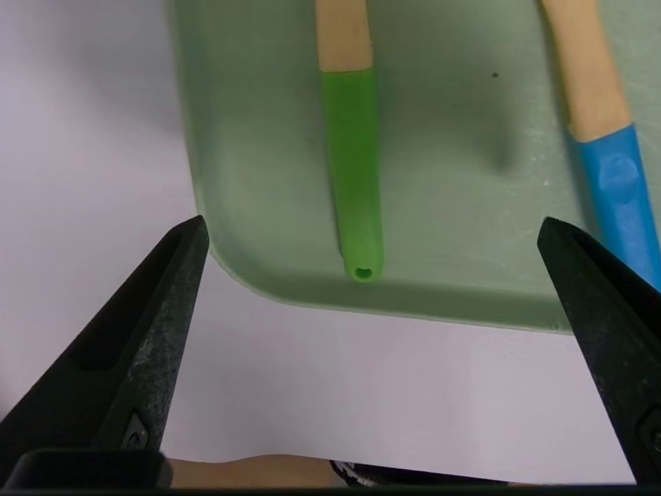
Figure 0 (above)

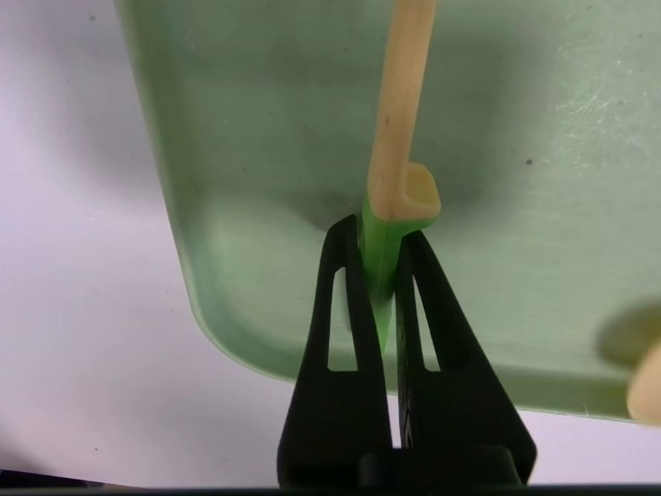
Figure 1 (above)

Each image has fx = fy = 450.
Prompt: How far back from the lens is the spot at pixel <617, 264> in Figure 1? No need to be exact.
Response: 11 cm.

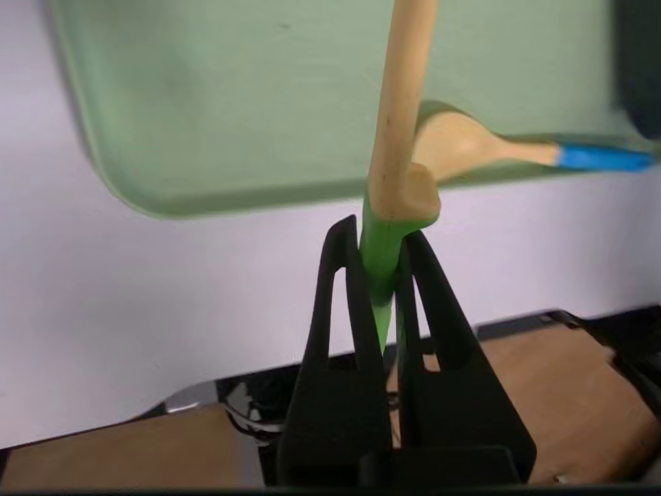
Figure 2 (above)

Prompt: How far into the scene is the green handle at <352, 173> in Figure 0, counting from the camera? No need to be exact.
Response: 14 cm.

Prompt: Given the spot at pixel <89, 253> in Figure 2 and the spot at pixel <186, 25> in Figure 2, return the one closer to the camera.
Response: The spot at pixel <186, 25> in Figure 2.

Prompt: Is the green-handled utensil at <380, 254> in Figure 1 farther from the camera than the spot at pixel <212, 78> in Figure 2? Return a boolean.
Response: False

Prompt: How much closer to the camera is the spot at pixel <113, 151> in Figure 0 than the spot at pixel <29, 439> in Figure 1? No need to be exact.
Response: 9 cm.

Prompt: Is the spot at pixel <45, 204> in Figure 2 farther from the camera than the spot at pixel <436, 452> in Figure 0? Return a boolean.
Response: False

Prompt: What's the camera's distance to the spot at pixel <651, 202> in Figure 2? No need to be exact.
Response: 35 cm.

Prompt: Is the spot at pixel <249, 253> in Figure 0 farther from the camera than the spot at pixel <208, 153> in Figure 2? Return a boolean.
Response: False

